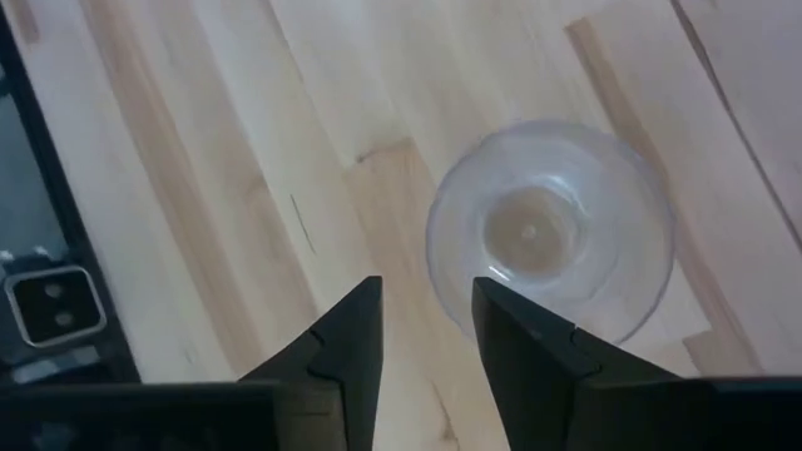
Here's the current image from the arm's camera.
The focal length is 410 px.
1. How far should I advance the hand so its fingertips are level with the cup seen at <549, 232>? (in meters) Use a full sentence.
Ignoring sideways offset, the cup seen at <549, 232> is ahead of the fingertips along the approach axis by 0.090 m.
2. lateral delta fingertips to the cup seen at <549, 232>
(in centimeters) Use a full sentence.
In the left-right direction, the cup seen at <549, 232> is displaced from the claw by 6.3 cm to the right.
